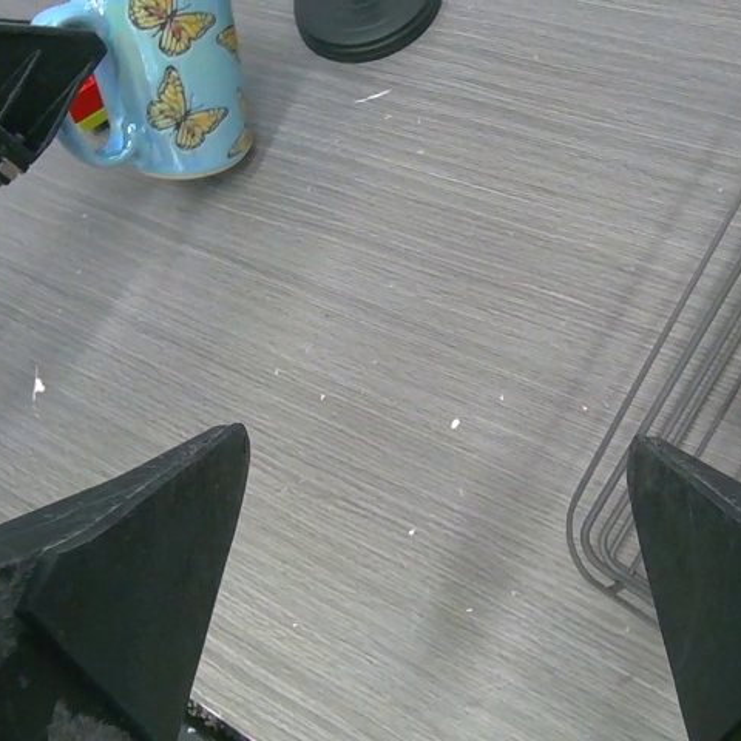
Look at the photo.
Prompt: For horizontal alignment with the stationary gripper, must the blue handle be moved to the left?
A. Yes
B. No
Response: B

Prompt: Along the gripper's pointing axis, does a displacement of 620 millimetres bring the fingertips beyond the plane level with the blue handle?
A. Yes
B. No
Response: A

